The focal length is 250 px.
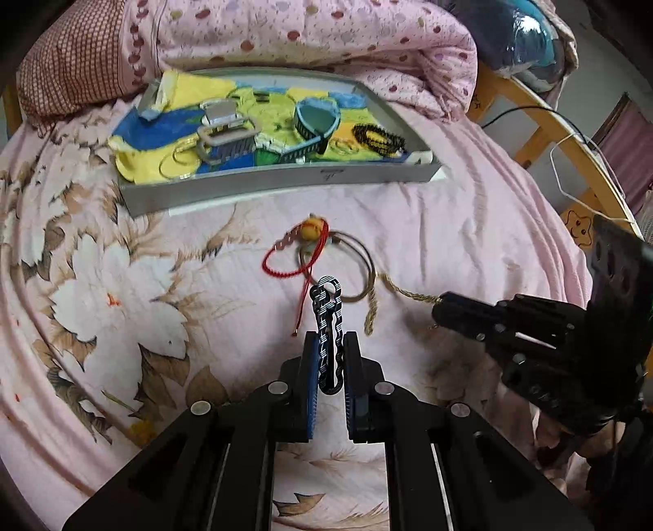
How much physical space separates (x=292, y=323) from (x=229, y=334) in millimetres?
41

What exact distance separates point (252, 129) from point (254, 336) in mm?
187

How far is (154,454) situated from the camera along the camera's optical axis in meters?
0.04

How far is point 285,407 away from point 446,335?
16.4cm

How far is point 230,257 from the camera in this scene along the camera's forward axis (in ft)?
0.55

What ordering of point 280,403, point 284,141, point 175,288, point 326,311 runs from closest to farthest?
point 280,403 < point 326,311 < point 175,288 < point 284,141

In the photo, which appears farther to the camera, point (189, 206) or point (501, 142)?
point (501, 142)

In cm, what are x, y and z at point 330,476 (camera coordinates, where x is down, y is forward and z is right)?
(11.8, 11.2, 0.2)

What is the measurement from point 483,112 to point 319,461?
0.77 metres

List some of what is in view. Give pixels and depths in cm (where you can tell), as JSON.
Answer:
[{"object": "red cord bracelet", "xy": [286, 262]}, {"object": "bed", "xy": [469, 229], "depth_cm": 27.4}, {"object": "black-and-white chain bracelet", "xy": [327, 327]}]

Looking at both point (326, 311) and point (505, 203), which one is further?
point (505, 203)

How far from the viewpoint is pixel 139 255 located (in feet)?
0.48

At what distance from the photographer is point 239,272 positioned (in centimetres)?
16.4

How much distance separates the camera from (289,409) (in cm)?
7.2

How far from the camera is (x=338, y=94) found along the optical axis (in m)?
0.34

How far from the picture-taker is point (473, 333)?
0.440 ft

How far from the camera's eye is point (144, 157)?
17.5cm

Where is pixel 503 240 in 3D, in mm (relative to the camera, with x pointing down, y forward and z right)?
(-49, 284, 245)
